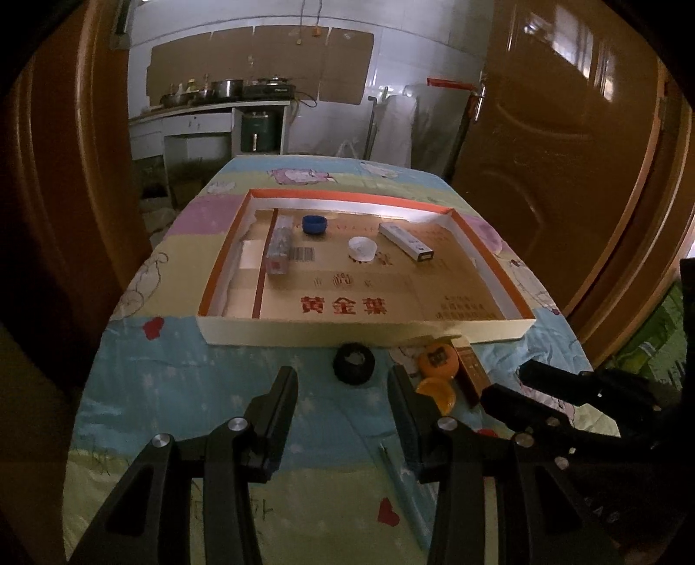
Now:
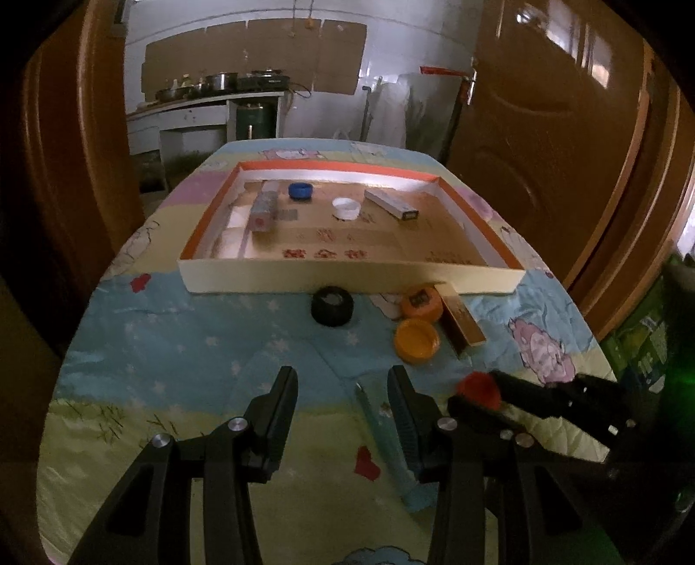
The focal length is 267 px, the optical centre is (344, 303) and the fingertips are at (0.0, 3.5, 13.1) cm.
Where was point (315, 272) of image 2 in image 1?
[337, 330]
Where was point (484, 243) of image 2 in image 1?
[495, 283]
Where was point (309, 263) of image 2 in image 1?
[331, 321]
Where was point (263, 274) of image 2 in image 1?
[285, 331]
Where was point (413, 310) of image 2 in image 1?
[432, 369]
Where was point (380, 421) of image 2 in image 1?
[401, 478]
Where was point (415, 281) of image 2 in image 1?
[433, 335]
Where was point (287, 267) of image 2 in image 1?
[309, 325]
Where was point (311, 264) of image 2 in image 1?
[333, 322]
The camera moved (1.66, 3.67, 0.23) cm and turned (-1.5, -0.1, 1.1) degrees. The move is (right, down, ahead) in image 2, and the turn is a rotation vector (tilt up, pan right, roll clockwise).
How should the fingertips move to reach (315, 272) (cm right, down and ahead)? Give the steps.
Same point in image 1: (337, 330)
Lens distortion: small
With the camera's turn undone = (337, 330) rotated by (1.5, 0.1, -1.1) degrees = (338, 323)
Shift in y = 323 - 272 = 51 px
Pixels from centre = 323 - 303 = 20 px
Depth = (focal length * move down - pixels from centre * move ahead) / shift = (267 * 3.67 - 20 * 0.23) / 51 = (979.89 - 4.6) / 51 = 975.29 / 51 = 19.1 cm
Right of the camera = (x - centre x) * depth / focal length = (315 - 344) * 19.1 / 267 = -2.1 cm
Down from the camera = (y - centre y) * depth / focal length = (272 - 303) * 19.1 / 267 = -2.2 cm
From the fingertips = (right, down, depth) - fingertips = (-2.1, -2.2, 19.1) - (0.0, 3.5, 13.1) = (-2.1, -5.7, 6.0) cm
Between the fingers? no
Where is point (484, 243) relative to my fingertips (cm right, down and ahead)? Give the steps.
Same point in image 1: (495, 283)
Lens distortion: too large to triangulate
Depth ~ 27.1 cm
Right of the camera ~ 16.0 cm
Down from the camera ~ -6.9 cm
From the fingertips = (right, down, depth) - fingertips = (16.0, -6.9, 27.1) - (0.0, 3.5, 13.1) = (16.0, -10.4, 14.0) cm
Between the fingers? no
